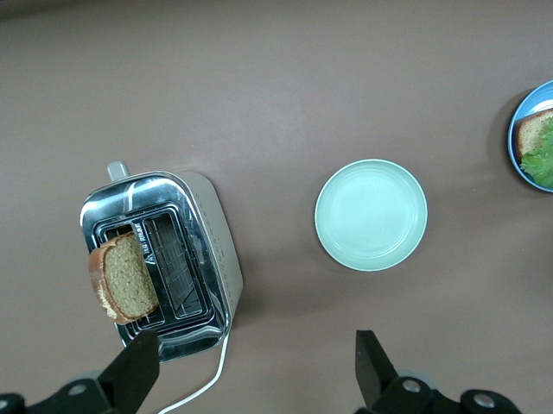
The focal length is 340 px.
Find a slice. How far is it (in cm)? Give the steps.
Pixel: (119, 276)
Edge pixels: (108, 241), (134, 320)
Span in pixels = sqrt((134 - 108)**2 + (320 - 241)**2) = 83 px
Physical span ~ 10.2 cm
Distance = focal length * physical span / span in pixels = 340 * 10.2 / 83 = 41.8 cm
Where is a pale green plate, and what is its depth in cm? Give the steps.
Pixel: (371, 211)
Edge pixels: (314, 215), (427, 215)
Span in pixels = 427 - 314 = 113 px
Physical span ~ 19.9 cm
Distance = focal length * physical span / span in pixels = 340 * 19.9 / 113 = 59.9 cm
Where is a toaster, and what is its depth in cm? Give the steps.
Pixel: (171, 211)
Edge pixels: (136, 175), (197, 351)
Span in pixels = sqrt((197 - 136)**2 + (351 - 175)**2) = 186 px
Physical span ~ 24.4 cm
Distance = focal length * physical span / span in pixels = 340 * 24.4 / 186 = 44.6 cm
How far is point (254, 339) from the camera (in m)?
0.633
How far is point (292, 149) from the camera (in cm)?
59.4
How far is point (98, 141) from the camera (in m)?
0.590
